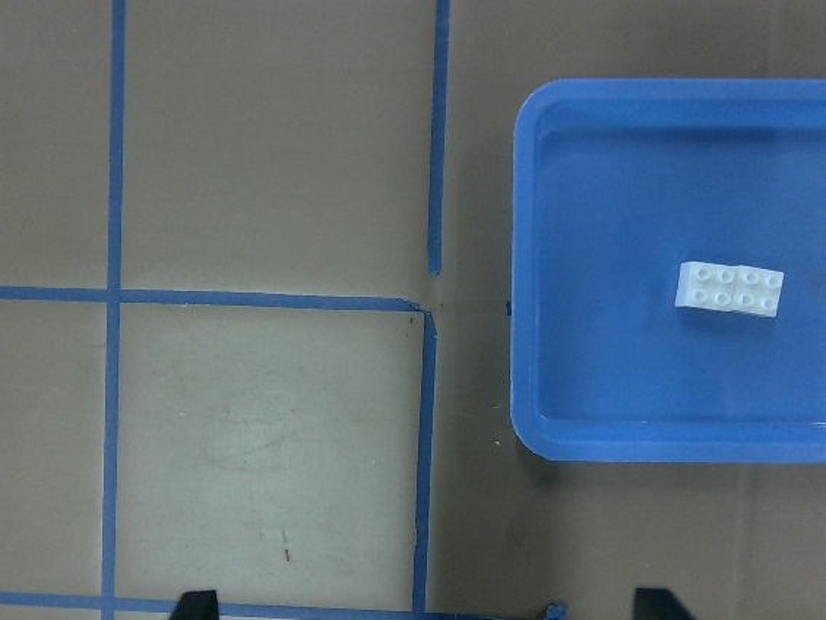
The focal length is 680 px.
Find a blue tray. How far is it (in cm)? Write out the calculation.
Position in the image: (643, 176)
Edges: (676, 81), (676, 459)
Size in pixels = 459 - 81 = 378 px
Real size: about 26.2 cm
Depth = focal length * real size / size in pixels = 680 * 26.2 / 378 = 47.1 cm
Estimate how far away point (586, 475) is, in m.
0.513
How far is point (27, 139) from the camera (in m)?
0.512
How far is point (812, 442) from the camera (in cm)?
47.9
